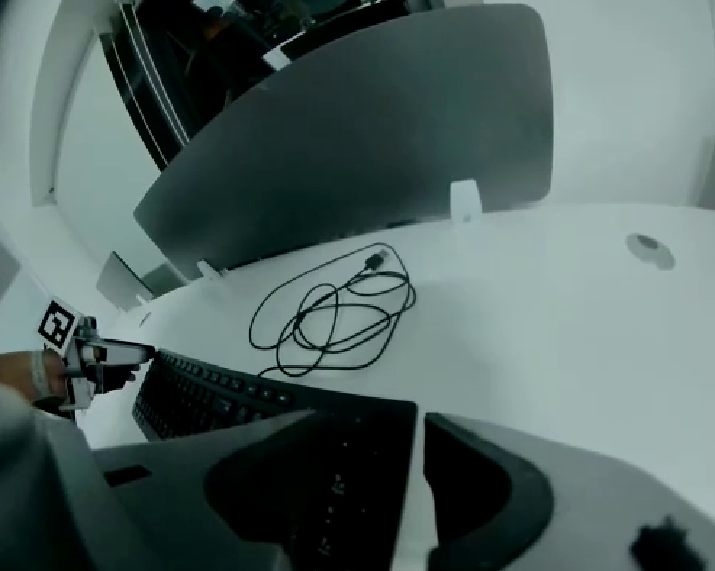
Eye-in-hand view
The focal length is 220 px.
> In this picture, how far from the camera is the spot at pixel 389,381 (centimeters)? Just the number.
16.1
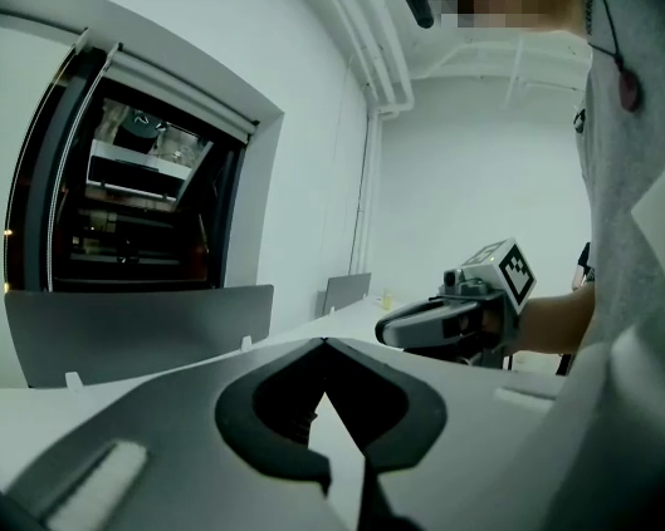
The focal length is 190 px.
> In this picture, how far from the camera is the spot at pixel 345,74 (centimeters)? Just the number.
113.3
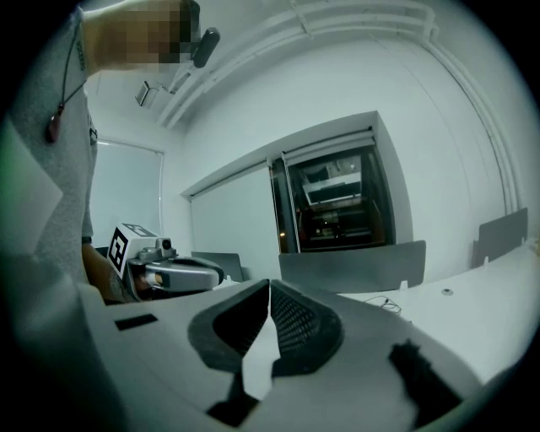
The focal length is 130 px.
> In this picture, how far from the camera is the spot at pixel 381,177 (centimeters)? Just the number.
73.5
